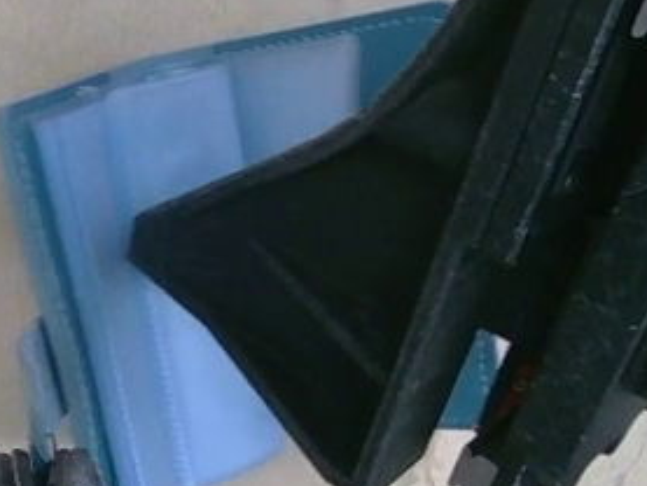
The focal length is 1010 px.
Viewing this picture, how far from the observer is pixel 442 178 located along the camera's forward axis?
0.16 meters

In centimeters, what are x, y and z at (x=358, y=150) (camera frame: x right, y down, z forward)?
(0.5, -1.5, 16.8)

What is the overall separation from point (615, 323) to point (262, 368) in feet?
0.22

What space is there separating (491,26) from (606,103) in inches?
0.70

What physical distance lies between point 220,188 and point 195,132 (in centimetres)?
3.8

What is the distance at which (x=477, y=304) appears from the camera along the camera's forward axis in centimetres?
16.2

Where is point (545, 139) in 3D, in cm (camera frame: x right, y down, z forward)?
(2.7, -1.3, 13.7)

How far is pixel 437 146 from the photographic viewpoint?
158 millimetres

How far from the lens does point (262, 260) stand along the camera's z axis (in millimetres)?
188

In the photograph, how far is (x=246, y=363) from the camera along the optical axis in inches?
7.55

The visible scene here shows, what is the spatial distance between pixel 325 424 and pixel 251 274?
0.102 feet

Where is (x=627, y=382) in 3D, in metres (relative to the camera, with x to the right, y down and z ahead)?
(0.042, 0.020, 0.155)

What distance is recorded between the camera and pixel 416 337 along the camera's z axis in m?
0.16

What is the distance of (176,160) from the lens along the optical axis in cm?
22.1

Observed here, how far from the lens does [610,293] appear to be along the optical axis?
0.15 m

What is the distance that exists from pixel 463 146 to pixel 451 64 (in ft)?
0.04

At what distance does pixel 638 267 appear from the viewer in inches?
5.63
